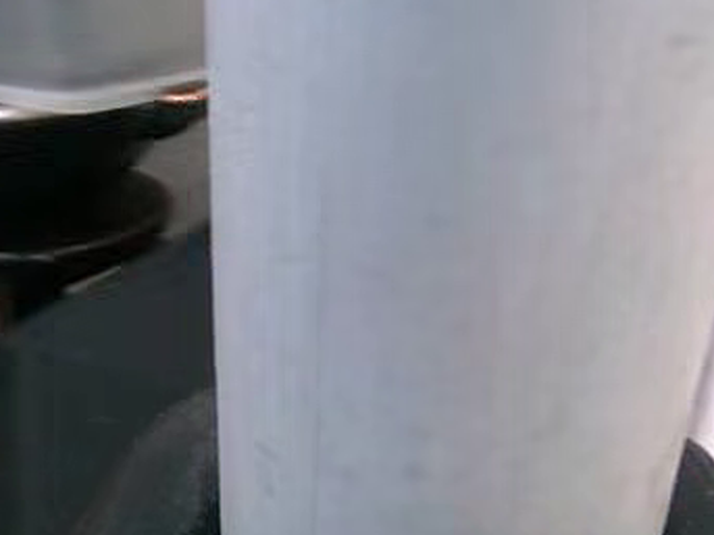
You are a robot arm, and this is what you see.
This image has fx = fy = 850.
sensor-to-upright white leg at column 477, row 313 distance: 5.2 cm.
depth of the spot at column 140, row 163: 75.9 cm.
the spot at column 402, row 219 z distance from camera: 5.1 cm.
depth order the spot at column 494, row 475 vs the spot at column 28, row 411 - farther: The spot at column 28, row 411.
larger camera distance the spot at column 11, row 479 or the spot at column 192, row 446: The spot at column 11, row 479.
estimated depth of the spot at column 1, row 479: 30.9 cm.
